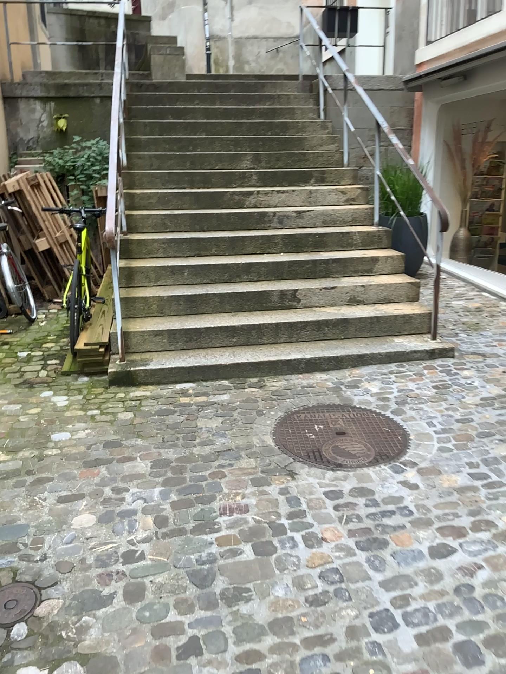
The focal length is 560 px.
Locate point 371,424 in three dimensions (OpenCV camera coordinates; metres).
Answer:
(0.66, 0.52, 3.11)

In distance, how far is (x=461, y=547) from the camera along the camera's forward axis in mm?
2125

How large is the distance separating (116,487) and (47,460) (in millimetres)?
452

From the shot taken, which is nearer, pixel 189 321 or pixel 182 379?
pixel 182 379

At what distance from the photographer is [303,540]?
220 cm

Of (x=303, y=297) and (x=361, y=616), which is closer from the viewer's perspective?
(x=361, y=616)

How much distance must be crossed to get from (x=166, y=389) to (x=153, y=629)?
6.03 ft

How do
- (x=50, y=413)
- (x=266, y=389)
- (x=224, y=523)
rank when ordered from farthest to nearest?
1. (x=266, y=389)
2. (x=50, y=413)
3. (x=224, y=523)

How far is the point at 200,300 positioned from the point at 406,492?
2.31 meters

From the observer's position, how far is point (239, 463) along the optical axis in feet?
9.05

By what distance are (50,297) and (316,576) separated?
3.53m

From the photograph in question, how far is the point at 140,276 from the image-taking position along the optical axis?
14.5ft

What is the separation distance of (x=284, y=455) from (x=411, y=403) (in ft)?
3.12

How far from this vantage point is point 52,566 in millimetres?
2078

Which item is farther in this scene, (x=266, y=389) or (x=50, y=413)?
(x=266, y=389)

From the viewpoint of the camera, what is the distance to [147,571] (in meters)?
2.05

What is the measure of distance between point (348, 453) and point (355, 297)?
1.86 meters

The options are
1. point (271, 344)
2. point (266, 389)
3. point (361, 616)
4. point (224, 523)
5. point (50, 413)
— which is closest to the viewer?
point (361, 616)

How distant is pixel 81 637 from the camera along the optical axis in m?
1.80

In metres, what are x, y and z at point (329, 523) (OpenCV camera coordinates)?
(0.32, 0.79, 2.29)

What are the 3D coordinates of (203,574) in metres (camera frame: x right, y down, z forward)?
(-0.18, 0.89, 2.04)

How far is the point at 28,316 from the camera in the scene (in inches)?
183

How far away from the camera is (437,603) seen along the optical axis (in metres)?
1.88
